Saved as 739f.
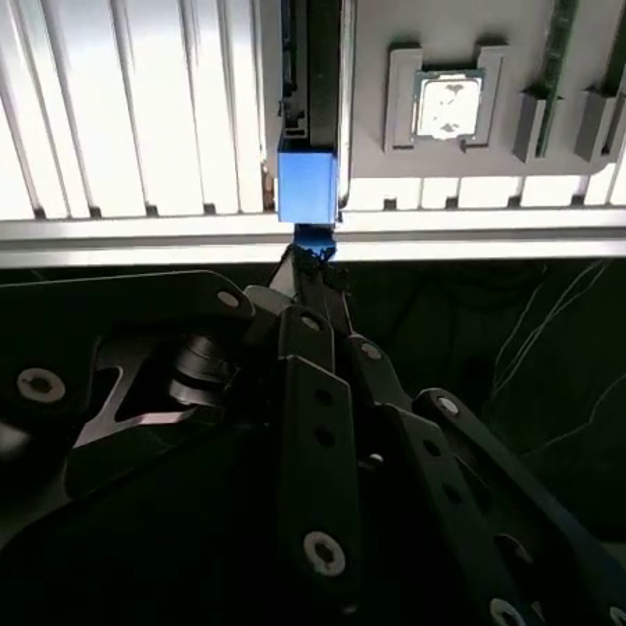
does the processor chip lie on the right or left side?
right
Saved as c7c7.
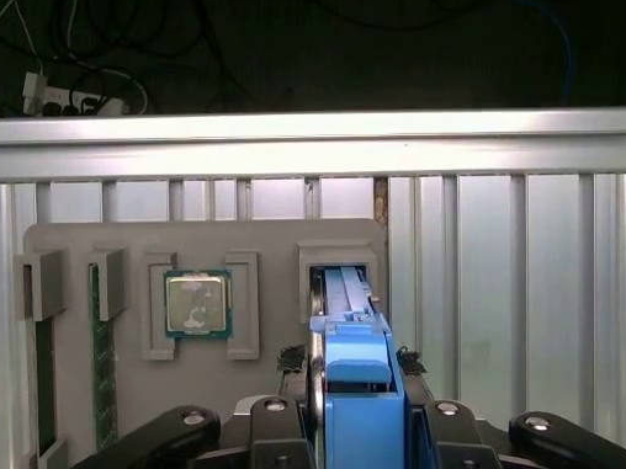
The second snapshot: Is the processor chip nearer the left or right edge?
left
